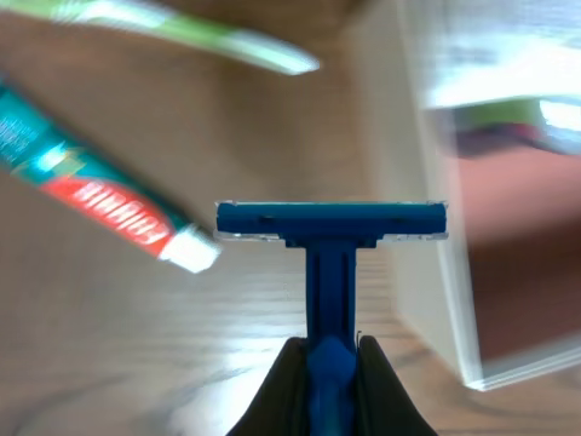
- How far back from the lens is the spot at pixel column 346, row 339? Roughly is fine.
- 8 cm
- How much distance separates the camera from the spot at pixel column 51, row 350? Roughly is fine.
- 24 cm
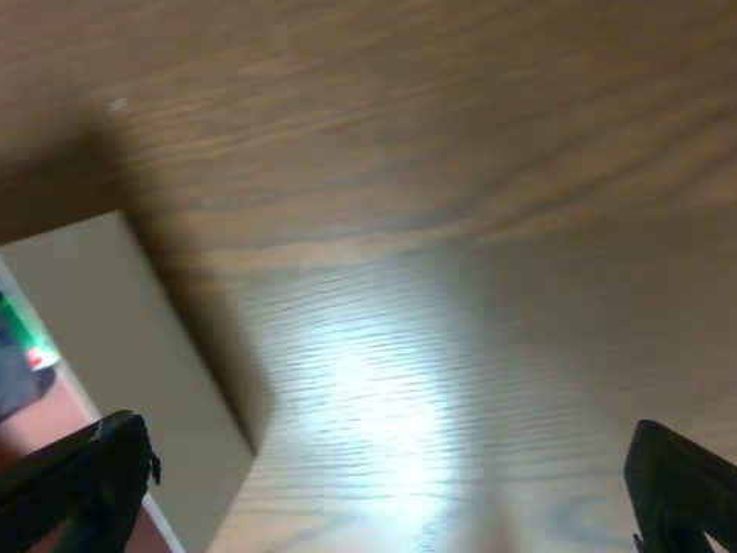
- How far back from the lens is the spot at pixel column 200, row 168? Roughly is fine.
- 29 cm
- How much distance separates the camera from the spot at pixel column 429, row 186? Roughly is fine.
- 27 cm
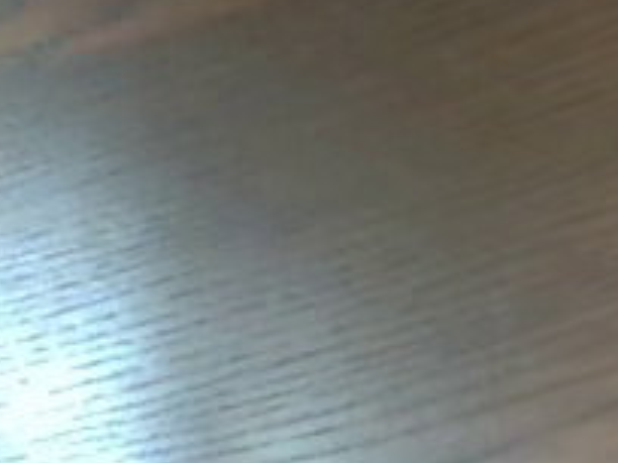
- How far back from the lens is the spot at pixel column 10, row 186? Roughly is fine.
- 28 cm
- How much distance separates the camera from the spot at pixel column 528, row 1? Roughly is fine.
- 28 cm
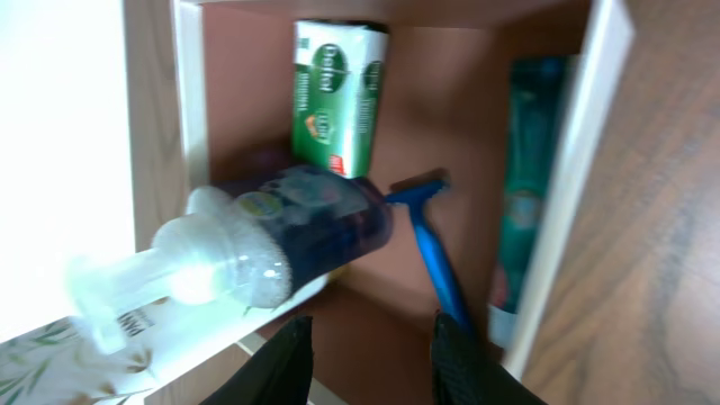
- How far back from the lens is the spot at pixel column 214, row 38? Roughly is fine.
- 20 cm
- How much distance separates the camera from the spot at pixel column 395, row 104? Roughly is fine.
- 22 cm
